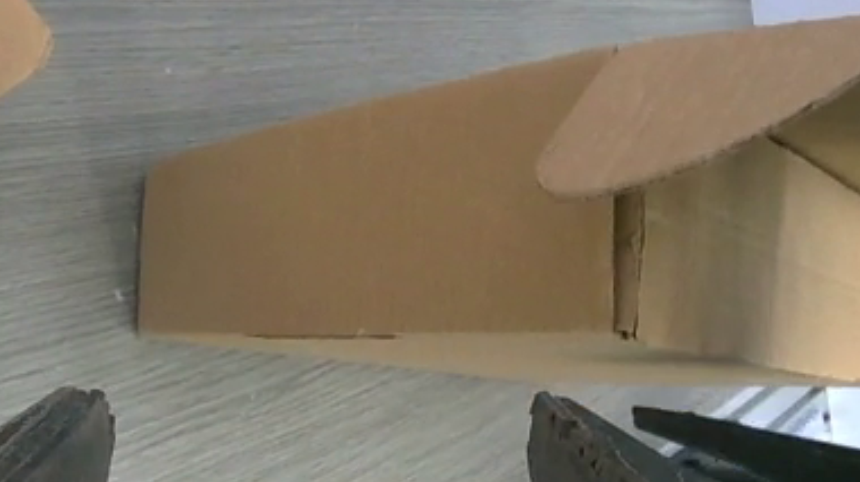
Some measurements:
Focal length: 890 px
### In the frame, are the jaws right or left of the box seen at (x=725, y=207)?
left

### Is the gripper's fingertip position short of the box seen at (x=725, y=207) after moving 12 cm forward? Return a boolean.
false

